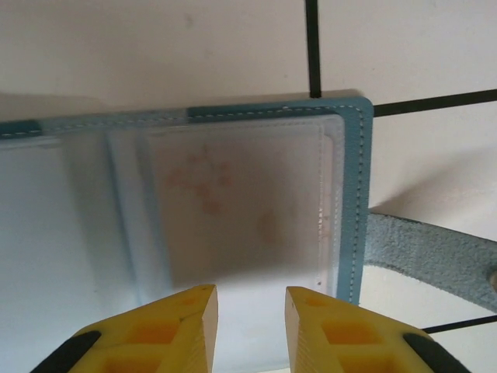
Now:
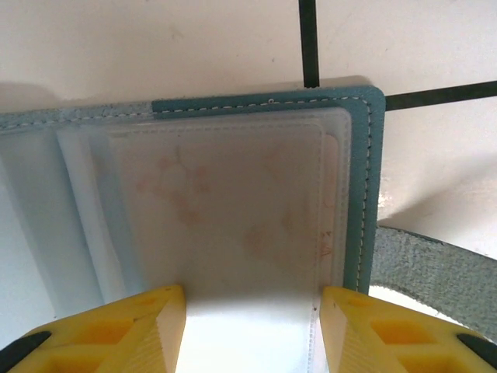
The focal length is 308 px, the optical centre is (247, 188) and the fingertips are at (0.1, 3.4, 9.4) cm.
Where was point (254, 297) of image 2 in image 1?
[270, 274]
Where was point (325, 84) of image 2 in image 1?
[326, 95]
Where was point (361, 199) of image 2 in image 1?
[355, 189]
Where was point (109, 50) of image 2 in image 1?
[153, 67]
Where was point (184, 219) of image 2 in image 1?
[208, 209]
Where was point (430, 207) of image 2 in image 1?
[411, 196]
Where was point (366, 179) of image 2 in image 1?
[360, 171]
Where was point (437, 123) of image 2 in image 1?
[412, 128]
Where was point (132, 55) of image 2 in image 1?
[172, 71]
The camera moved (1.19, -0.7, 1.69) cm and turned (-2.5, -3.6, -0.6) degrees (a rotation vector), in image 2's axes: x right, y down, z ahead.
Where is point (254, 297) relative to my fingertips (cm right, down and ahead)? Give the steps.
Same point in image 1: (270, 274)
Lens distortion: small
Corrected for the turn = (270, 274) rotated by (2.5, 3.6, 0.6) degrees = (288, 261)
Shift in y = 261 - 297 = -36 px
Pixels from centre = 261 - 188 = 73 px
Depth = (focal length * move down - pixels from centre * move ahead) / shift = (308 * (-0.7) - 73 * 1.69) / (-36) = (-215.6 - 123.37) / (-36) = -338.97 / (-36) = 9.4 cm
Right of the camera = (x - centre x) * depth / focal length = (254 - 247) * 9.4 / 308 = 0.2 cm
Down from the camera = (y - centre y) * depth / focal length = (297 - 188) * 9.4 / 308 = 3.3 cm
Offset = (right, down, depth) - fingertips = (0.2, 3.3, 9.4) - (0.1, 3.4, 9.4) = (0.1, -0.1, 0.0) cm
Between the fingers? yes
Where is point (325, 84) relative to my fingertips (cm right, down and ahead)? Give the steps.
Same point in image 1: (326, 95)
Lens distortion: small
Corrected for the turn = (326, 95) rotated by (2.5, 3.6, 0.6) degrees = (349, 79)
Shift in x = 349 - 325 = 24 px
Pixels from centre = 349 - 247 = 102 px
Depth = (focal length * move right - pixels from centre * move ahead) / shift = (308 * 1.19 - 102 * 1.69) / 24 = (366.52 - 172.38) / 24 = 194.14 / 24 = 8.1 cm
Right of the camera = (x - centre x) * depth / focal length = (325 - 247) * 8.1 / 308 = 2.1 cm
Down from the camera = (y - centre y) * depth / focal length = (84 - 188) * 8.1 / 308 = -2.7 cm
Offset = (right, down, depth) - fingertips = (2.1, -2.7, 8.1) - (0.1, 3.4, 9.4) = (2.0, -6.1, -1.3) cm
Between the fingers? no
